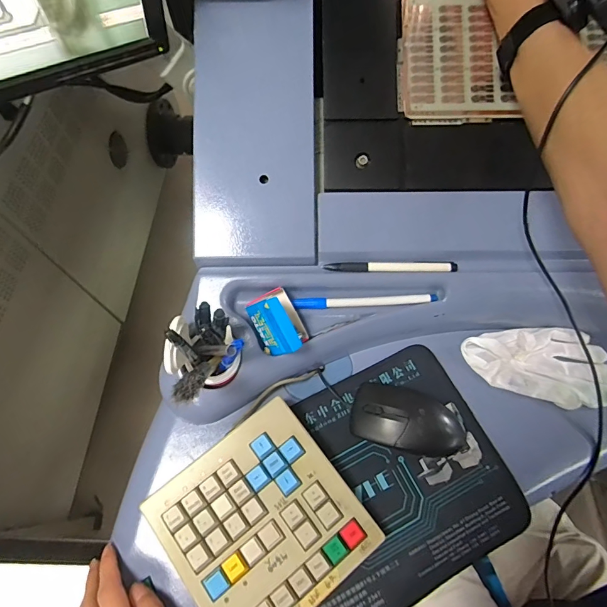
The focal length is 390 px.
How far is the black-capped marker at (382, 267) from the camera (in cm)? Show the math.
Edges: (323, 267), (457, 267)
Real size across the view ≈ 13.6 cm
Apparent size = 457 - 323 = 134 px
Depth = focal length × real size / apparent size = 390 × 13.6 / 134 = 39.6 cm
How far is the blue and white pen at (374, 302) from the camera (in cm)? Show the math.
Edges: (293, 304), (438, 299)
Real size across the view ≈ 14.9 cm
Apparent size = √((438 - 293)² + (304 - 299)²) = 145 px
Depth = focal length × real size / apparent size = 390 × 14.9 / 145 = 40.1 cm
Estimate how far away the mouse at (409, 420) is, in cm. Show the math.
Edges: (350, 410), (467, 445)
Real size across the view ≈ 12.0 cm
Apparent size = √((467 - 350)² + (445 - 410)²) = 122 px
Depth = focal length × real size / apparent size = 390 × 12.0 / 122 = 38.4 cm
